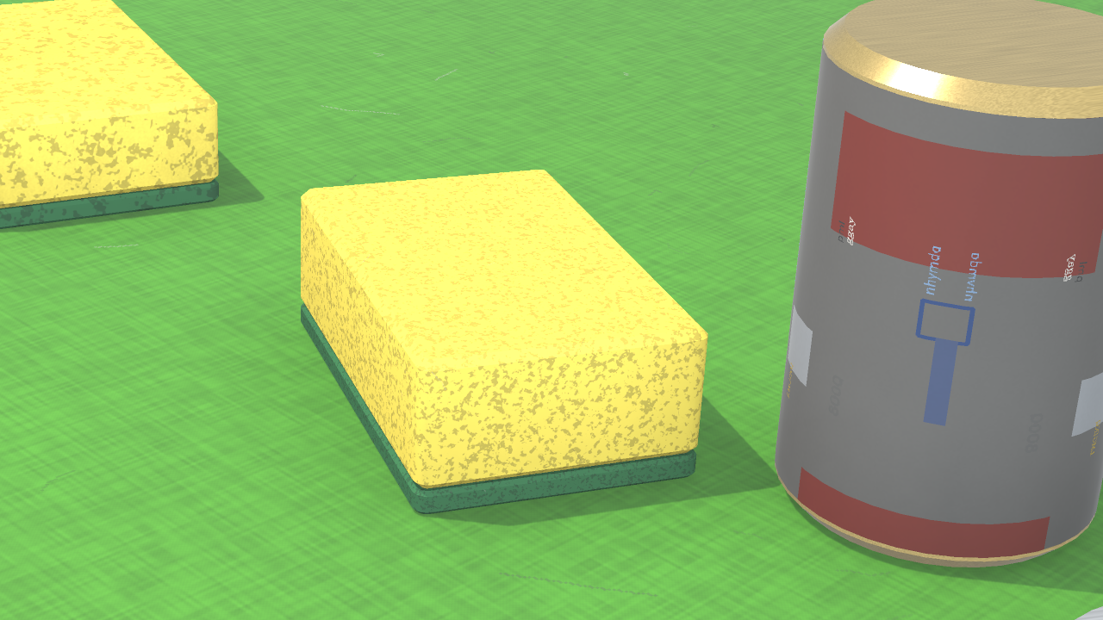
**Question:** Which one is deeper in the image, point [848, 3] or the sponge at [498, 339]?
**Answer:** point [848, 3]

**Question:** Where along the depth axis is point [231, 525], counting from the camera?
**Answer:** 43.9 centimeters

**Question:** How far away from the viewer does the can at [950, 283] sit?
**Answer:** 40.9 centimeters

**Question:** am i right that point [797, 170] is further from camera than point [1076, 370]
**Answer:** yes

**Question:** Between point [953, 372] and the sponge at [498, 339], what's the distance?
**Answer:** 9.9 centimeters

